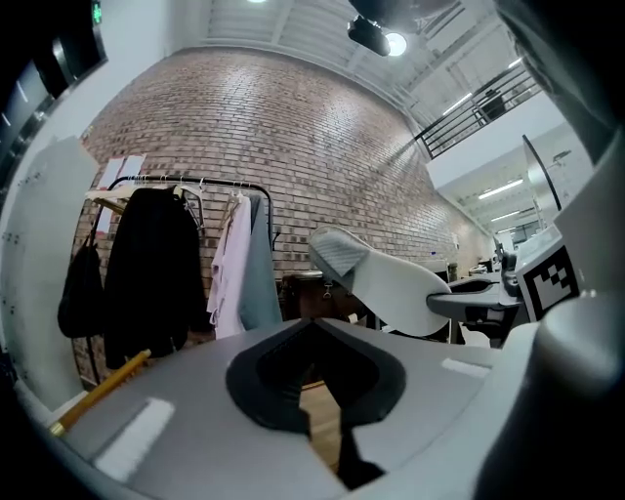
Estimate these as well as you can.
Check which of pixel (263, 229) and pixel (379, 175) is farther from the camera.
pixel (379, 175)
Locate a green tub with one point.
Not found.
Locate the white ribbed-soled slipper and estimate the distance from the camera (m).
(391, 284), 0.223m
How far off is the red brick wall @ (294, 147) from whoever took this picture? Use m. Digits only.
1.172
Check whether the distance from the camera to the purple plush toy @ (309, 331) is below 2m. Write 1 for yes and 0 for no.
No purple plush toy in view.
